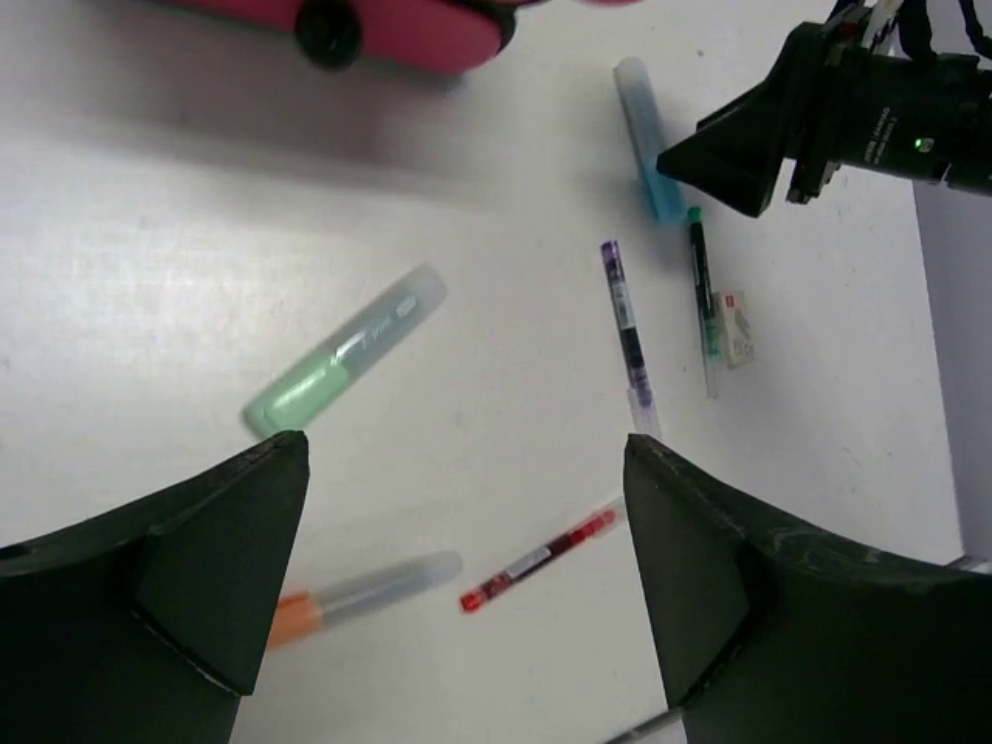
Measure the width of the green marker from the image.
2.4 centimeters.
Work out whether the green marker or the red pen is the more distant one.
A. the green marker
B. the red pen
B. the red pen
